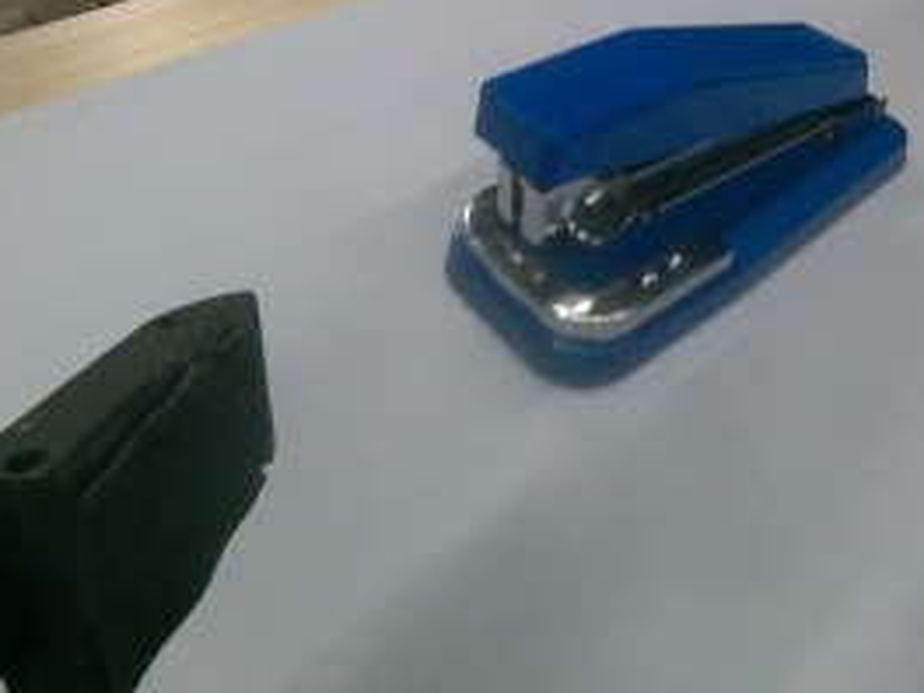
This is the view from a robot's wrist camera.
What's the depth to the blue stapler (cm)?
16.5 centimeters
If you measured the blue stapler with a tape, what would you get along its longest side (cm)?
11.5 centimeters
